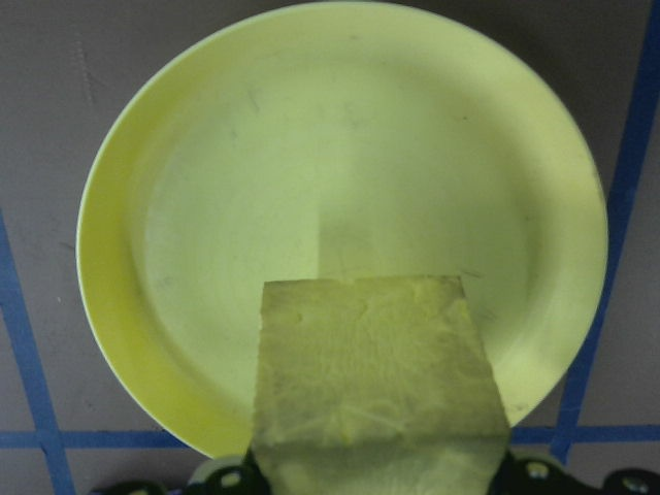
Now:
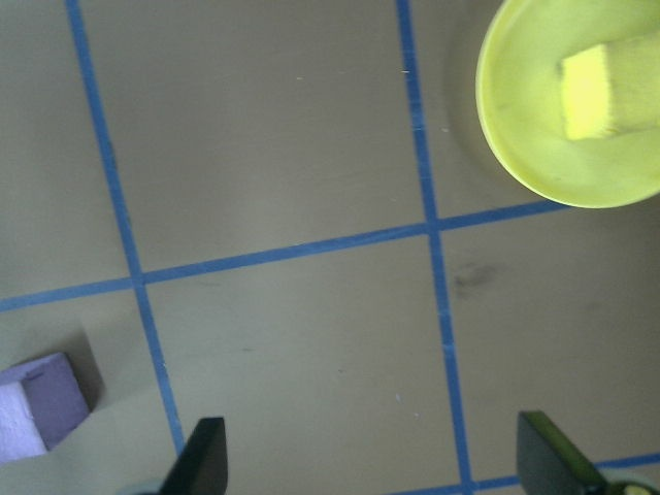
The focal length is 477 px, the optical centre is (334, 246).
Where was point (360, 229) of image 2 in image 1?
out of view
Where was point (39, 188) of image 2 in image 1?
out of view
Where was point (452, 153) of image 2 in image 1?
[77, 339]
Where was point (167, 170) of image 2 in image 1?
out of view
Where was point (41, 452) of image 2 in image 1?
out of view
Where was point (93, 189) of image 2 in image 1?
out of view
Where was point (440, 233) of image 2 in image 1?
[65, 450]
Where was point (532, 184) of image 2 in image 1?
[202, 428]
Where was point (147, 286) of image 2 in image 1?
out of view
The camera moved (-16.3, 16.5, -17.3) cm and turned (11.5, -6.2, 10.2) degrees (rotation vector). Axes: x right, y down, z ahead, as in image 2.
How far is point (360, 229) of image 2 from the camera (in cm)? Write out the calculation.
Match in image 1: out of view, so can't triangulate
Depth ≈ 37.9 cm
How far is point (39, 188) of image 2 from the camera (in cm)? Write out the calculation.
Match in image 1: out of view, so can't triangulate
Depth ≈ 37.9 cm
